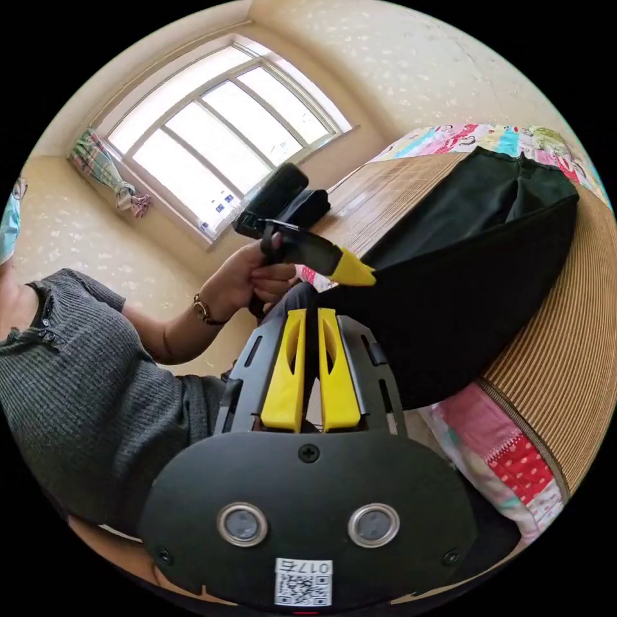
The point at (219, 223) is how far from the camera?
a. 2.12 meters b. 3.25 meters c. 1.39 meters d. 4.99 meters
c
does the point at (182, 243) sit further than 0.8 meters away from the lens
a. Yes b. No
a
Estimate how far the point at (213, 178) lies from the point at (208, 220) in the physical scene.
a. 0.19 meters b. 0.58 meters c. 0.28 meters d. 0.40 meters
d
Camera distance of the point at (179, 182)?
a. 1.11 meters b. 9.35 meters c. 4.59 meters d. 2.25 meters
a
